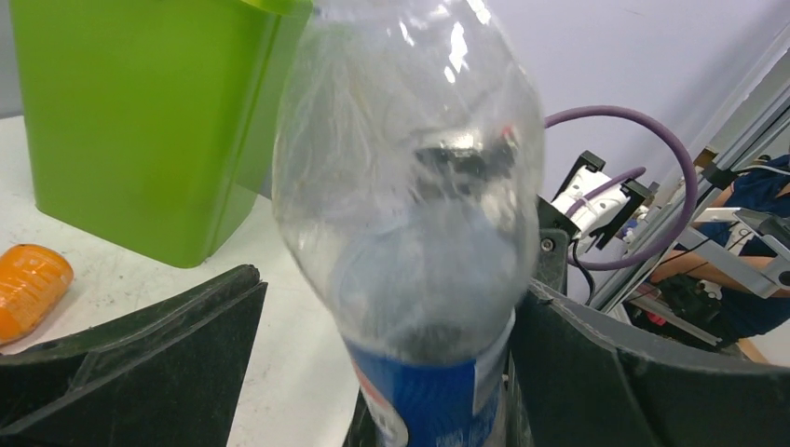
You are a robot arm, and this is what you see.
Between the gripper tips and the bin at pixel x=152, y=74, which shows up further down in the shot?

The gripper tips are further down in the shot.

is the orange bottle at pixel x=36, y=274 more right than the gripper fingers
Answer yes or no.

no

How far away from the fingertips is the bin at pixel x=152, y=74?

The bin at pixel x=152, y=74 sits 38.6 centimeters from the gripper's fingertips.

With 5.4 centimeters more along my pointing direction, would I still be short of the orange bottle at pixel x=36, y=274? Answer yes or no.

yes

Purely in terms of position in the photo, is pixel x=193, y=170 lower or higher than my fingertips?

In the photo, pixel x=193, y=170 appears higher than the fingertips.

